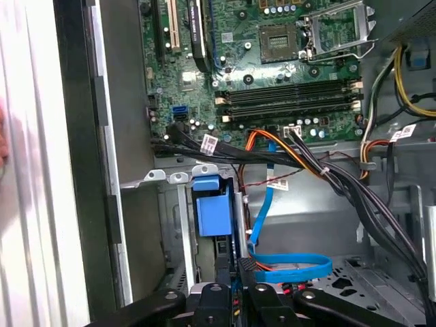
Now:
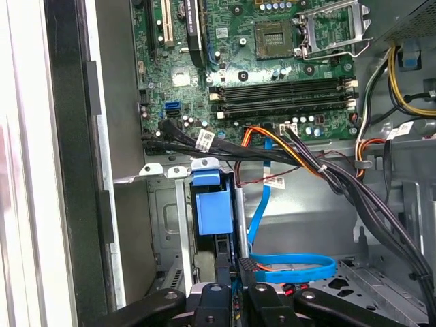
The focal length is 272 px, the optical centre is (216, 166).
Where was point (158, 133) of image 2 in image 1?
[166, 137]
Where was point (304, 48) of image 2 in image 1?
[308, 50]
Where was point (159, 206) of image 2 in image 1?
[168, 206]
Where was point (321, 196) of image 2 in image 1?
[326, 197]
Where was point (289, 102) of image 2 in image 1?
[293, 104]
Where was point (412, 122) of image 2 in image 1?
[415, 125]
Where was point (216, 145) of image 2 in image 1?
[220, 149]
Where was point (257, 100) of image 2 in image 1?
[262, 103]
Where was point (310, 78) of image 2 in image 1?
[315, 79]
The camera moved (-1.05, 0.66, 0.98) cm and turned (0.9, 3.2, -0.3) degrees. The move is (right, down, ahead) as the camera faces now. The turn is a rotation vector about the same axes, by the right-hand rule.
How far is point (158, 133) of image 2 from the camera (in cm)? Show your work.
In image 1: (166, 137)
Lens distortion: small
Corrected for the turn = (166, 137) rotated by (-0.9, -3.2, 0.3) degrees = (150, 141)
Shift in x = 150 - 158 = -8 px, too small to triangulate
Estimated depth ~ 29.7 cm
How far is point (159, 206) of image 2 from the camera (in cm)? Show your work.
In image 1: (168, 206)
Lens distortion: small
Corrected for the turn = (168, 206) rotated by (-0.9, -3.2, 0.3) degrees = (152, 211)
Shift in x = 152 - 159 = -7 px, too small to triangulate
Estimated depth ~ 32.5 cm
